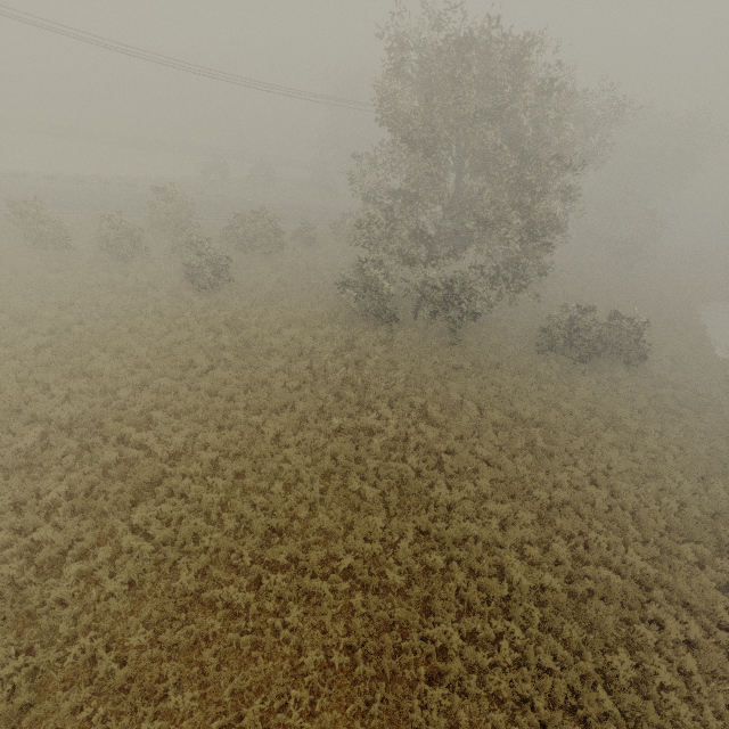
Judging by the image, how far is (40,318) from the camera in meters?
17.2

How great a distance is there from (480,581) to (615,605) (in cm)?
401

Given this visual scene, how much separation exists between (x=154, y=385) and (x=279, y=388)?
4.86m

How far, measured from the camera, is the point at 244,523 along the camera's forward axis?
35.7ft

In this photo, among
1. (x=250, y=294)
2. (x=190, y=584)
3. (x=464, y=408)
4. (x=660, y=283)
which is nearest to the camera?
(x=190, y=584)

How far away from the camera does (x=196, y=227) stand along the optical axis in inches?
1139

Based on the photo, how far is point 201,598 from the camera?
920 centimetres

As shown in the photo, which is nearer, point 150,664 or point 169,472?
point 150,664

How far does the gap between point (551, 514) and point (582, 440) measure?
15.5 feet

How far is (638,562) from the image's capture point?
38.3 ft

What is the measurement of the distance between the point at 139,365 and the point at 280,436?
24.8ft

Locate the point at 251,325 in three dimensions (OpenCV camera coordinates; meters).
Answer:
(-5.92, -2.05, 19.05)

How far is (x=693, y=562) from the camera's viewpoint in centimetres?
1245

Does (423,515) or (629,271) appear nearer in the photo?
(423,515)

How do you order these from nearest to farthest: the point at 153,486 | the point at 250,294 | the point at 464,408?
the point at 153,486 < the point at 464,408 < the point at 250,294

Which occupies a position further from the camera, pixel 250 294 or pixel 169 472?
pixel 250 294

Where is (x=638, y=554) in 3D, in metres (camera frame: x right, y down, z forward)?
(9.39, 6.50, 12.49)

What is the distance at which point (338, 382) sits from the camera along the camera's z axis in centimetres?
1711

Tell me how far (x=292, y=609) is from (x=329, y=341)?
12455 mm

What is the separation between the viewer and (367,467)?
1356 centimetres

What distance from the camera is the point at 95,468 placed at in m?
11.4
